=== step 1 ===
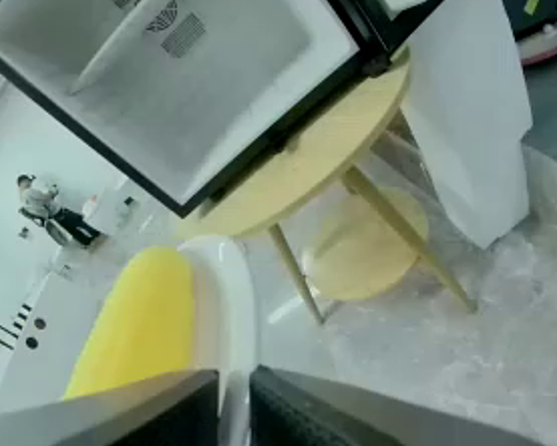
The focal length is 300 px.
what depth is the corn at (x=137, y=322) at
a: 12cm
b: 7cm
a: 12cm
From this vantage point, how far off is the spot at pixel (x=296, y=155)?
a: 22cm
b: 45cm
b: 45cm
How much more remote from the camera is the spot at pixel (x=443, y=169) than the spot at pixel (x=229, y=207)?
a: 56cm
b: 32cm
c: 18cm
b: 32cm
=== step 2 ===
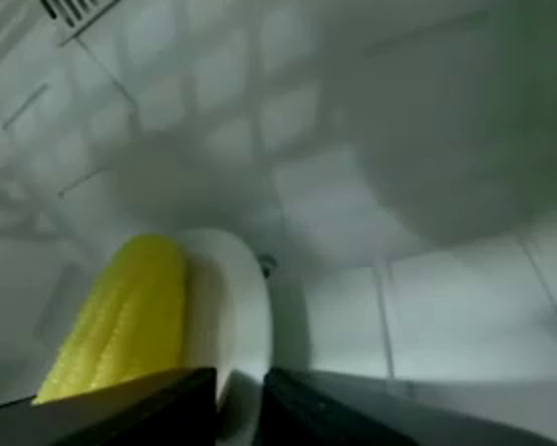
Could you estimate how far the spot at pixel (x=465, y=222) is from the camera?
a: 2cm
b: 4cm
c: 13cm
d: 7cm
c: 13cm
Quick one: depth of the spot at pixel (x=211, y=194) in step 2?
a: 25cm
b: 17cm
b: 17cm
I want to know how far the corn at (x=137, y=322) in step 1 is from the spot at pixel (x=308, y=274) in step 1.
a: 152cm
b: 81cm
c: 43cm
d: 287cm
b: 81cm
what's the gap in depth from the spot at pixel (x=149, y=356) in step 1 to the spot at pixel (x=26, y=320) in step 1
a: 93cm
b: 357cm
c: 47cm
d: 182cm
d: 182cm
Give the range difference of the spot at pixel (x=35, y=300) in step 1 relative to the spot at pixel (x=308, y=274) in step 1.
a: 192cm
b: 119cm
b: 119cm
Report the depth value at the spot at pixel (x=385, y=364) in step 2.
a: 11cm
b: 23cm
a: 11cm
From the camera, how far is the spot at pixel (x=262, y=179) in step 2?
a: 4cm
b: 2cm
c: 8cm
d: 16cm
d: 16cm
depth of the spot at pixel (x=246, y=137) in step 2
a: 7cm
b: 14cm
b: 14cm
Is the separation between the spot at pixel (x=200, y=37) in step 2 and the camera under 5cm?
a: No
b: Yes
a: No
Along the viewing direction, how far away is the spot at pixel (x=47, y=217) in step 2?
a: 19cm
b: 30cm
a: 19cm
